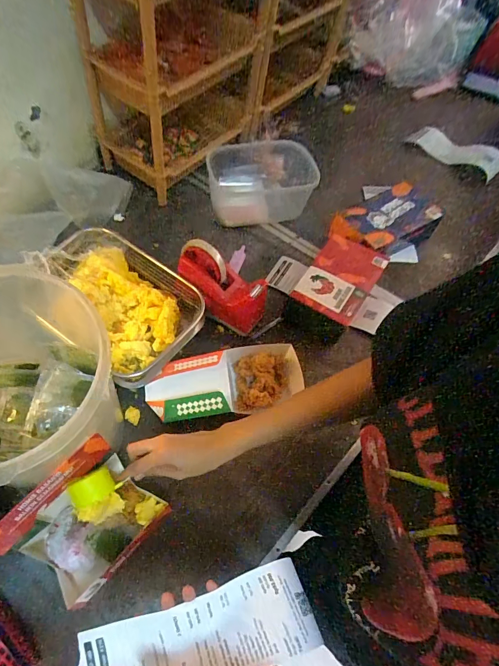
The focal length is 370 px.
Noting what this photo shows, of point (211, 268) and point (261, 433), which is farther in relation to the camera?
point (211, 268)

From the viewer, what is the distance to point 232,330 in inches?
26.48

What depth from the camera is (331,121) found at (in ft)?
3.46

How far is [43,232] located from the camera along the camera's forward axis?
69.8cm

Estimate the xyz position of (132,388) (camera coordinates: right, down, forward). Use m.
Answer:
(-0.190, 0.095, 0.563)

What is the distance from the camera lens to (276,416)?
17.30 inches

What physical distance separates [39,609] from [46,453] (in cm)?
26.4

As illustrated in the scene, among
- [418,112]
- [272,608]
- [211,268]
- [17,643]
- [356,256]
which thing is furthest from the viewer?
[418,112]

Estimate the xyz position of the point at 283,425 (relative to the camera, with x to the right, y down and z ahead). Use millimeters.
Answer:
(39, 118, 436)

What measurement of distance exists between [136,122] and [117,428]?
63.0 centimetres

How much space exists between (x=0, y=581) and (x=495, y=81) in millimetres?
1559

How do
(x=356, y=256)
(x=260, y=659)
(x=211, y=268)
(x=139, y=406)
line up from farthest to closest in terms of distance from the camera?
1. (x=356, y=256)
2. (x=211, y=268)
3. (x=139, y=406)
4. (x=260, y=659)

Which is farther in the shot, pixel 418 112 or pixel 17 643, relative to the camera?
pixel 418 112

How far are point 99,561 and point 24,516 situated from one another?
0.13 meters

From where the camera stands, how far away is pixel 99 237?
26.68 inches

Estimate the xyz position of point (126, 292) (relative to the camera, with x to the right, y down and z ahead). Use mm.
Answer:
(-216, -60, 635)

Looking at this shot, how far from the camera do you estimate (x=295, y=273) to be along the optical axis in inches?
29.17

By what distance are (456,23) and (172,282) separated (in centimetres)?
99.1

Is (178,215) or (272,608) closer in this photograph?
(272,608)

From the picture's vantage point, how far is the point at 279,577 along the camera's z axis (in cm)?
31.7

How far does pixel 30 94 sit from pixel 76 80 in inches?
3.49

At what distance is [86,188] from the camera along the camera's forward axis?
738 mm

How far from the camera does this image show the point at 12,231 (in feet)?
2.22
